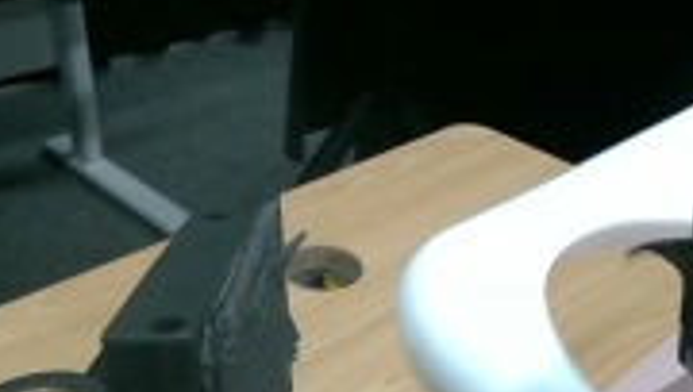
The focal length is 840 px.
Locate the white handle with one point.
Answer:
(540, 374)

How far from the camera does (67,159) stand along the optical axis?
193.7cm

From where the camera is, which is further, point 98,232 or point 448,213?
point 98,232

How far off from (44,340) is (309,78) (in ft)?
3.87

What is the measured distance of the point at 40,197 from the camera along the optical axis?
1.85m

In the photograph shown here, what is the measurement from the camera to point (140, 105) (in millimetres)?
2283

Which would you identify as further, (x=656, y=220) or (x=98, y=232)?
(x=98, y=232)

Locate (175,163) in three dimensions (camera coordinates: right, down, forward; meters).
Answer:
(-0.395, -0.072, 2.026)

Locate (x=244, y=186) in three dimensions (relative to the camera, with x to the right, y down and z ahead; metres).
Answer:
(-0.226, -0.018, 1.947)

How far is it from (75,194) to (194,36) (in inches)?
34.51

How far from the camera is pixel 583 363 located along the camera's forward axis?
444 millimetres

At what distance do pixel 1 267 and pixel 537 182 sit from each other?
4.204ft

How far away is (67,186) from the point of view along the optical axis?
1901mm

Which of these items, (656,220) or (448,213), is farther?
(448,213)

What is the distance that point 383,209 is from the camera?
582 mm

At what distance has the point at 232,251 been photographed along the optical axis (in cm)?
9.3

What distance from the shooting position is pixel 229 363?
83 mm

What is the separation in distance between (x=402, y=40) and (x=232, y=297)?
1.48 m
